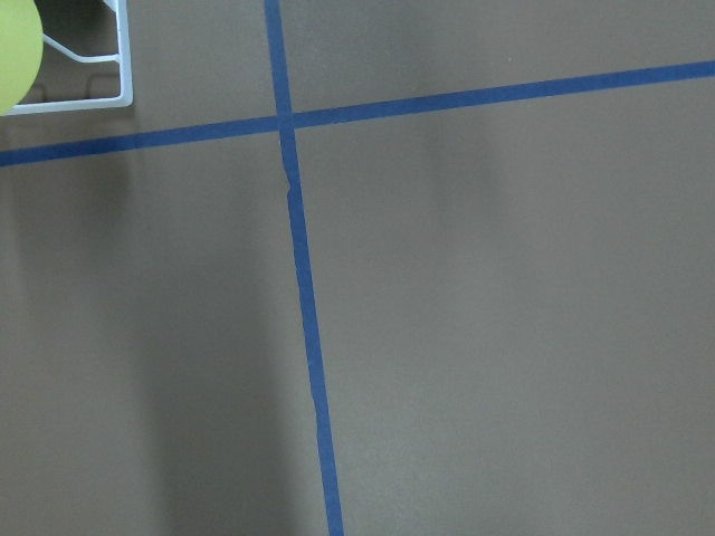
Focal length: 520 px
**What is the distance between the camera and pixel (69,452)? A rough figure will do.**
34 cm

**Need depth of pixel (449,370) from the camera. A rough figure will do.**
34 cm

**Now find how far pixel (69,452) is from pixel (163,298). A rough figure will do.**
12 cm

